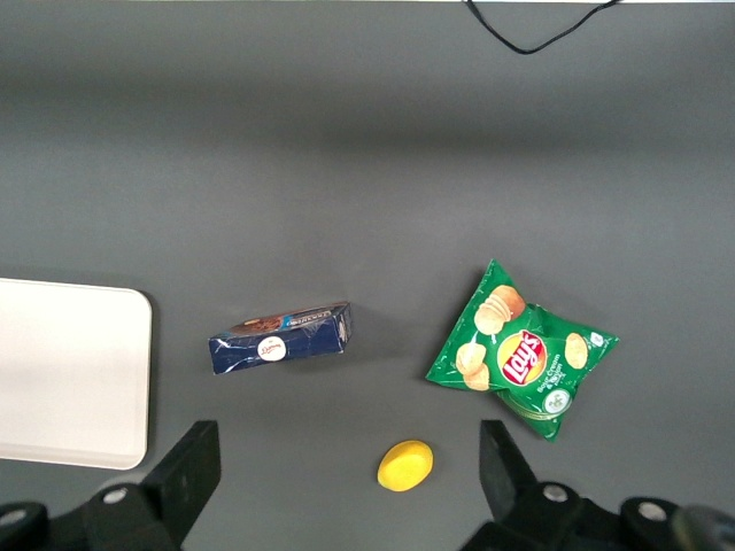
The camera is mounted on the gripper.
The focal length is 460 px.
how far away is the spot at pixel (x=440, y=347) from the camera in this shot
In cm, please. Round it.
61 cm
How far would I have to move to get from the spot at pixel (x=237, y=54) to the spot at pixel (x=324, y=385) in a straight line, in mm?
436 mm
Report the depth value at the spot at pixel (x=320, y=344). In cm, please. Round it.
46 cm
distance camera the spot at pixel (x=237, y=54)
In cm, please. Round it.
57 cm
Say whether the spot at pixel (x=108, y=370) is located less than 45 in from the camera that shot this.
yes
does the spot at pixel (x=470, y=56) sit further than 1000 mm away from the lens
no
